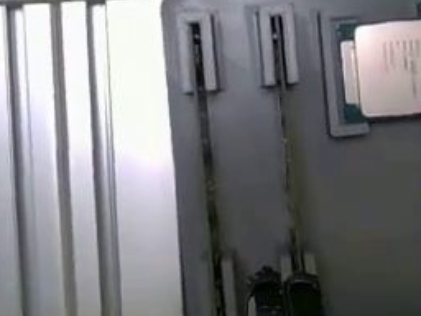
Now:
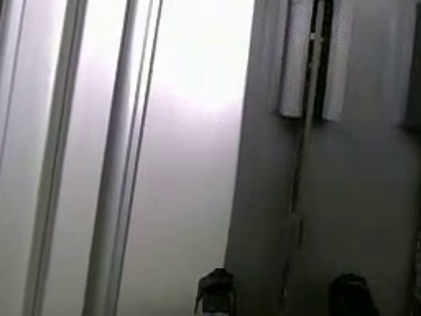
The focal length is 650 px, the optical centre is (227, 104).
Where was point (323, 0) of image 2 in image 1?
[192, 24]
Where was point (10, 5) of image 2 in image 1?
[17, 60]
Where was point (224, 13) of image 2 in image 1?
[145, 40]
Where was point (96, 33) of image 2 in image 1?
[71, 67]
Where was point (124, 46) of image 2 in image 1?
[90, 71]
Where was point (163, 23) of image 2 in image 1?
[110, 53]
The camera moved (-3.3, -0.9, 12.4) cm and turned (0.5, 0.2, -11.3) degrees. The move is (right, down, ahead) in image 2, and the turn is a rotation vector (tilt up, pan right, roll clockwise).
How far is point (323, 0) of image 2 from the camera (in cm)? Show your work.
In image 1: (192, 24)
Lens distortion: small
Corrected for the turn = (192, 24) rotated by (-0.5, -0.2, 11.3) degrees = (206, 24)
Disparity in x = 206 - 323 = -117 px
Pixels from centre = 206 - 227 = -21 px
Depth = (focal length * move right - pixels from centre * move ahead) / disparity = (650 * (-3.3) - (-21) * 12.4) / (-117) = (-2145 - (-260.4)) / (-117) = -1884.6 / (-117) = 16.1 cm
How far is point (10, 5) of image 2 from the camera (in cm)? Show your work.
In image 1: (17, 60)
Lens distortion: small
Corrected for the turn = (17, 60) rotated by (-0.5, -0.2, 11.3) degrees = (27, 25)
Disparity in y = 25 - 5 = 20 px
Pixels from centre = 25 - 104 = -79 px
Depth = (focal length * move down - pixels from centre * move ahead) / disparity = (650 * (-0.9) - (-79) * 12.4) / 20 = (-585 - (-979.6)) / 20 = 394.6 / 20 = 19.7 cm
